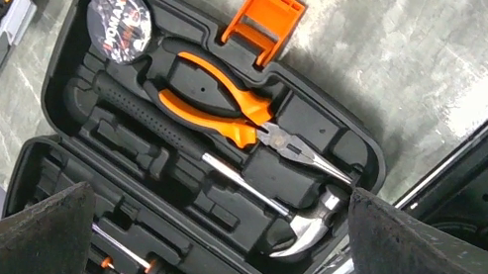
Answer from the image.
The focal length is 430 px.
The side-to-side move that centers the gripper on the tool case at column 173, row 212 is 4.6 centimetres to the left.
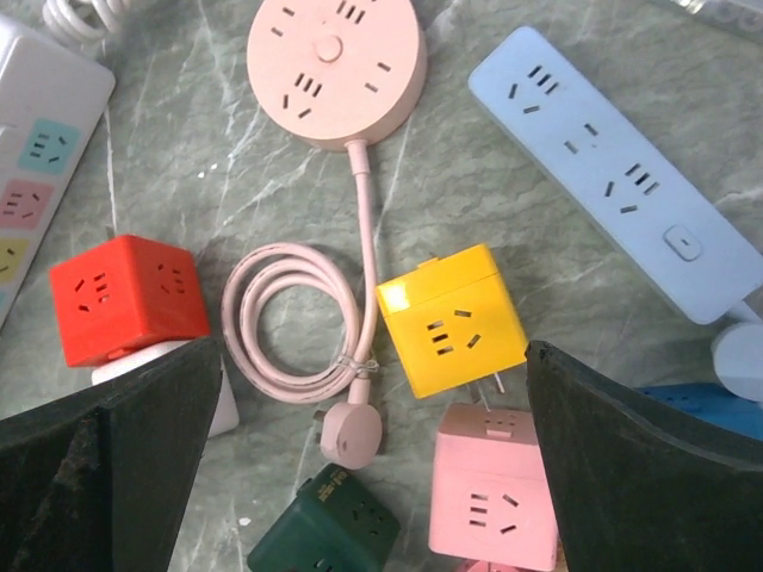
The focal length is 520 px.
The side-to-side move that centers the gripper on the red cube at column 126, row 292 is 13.7 centimetres to the left.
